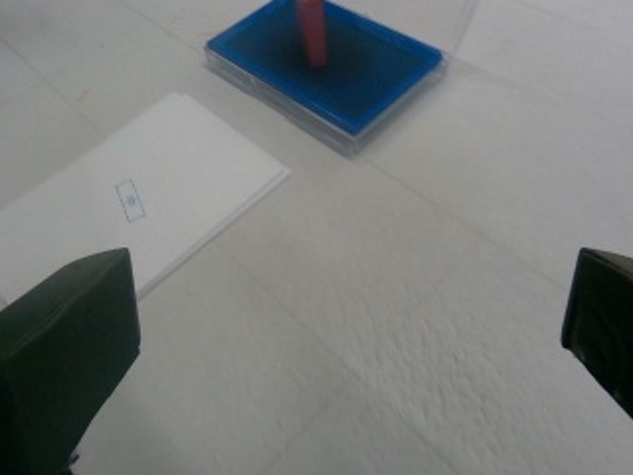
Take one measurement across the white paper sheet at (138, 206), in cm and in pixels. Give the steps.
True span: about 15.1 cm
Endpoints: (5, 298), (240, 137)
Apparent span = sqrt((240 - 5)^2 + (298 - 137)^2) = 285 px
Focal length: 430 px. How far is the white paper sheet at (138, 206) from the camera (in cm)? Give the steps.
Depth = focal length * true span / apparent span = 430 * 15.1 / 285 = 22.8 cm
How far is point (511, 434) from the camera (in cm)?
16.4
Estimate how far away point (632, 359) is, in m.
0.073
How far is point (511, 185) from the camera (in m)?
0.224
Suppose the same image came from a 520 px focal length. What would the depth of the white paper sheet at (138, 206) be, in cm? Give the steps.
Depth = focal length * true span / apparent span = 520 * 15.1 / 285 = 27.6 cm
